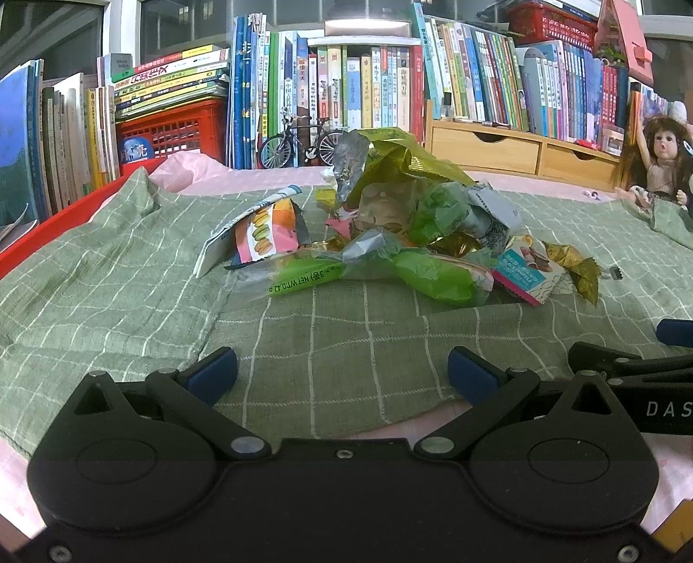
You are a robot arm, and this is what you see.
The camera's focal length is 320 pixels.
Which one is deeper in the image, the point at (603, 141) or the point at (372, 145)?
point at (603, 141)

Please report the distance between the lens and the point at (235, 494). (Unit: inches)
1.7

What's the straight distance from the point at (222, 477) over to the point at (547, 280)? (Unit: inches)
7.9

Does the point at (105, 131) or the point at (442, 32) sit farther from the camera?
point at (442, 32)

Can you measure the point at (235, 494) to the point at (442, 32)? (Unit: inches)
27.6

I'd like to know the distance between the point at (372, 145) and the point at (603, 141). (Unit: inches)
26.3

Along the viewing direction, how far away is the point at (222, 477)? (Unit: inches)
1.9

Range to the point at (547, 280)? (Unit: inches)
7.0

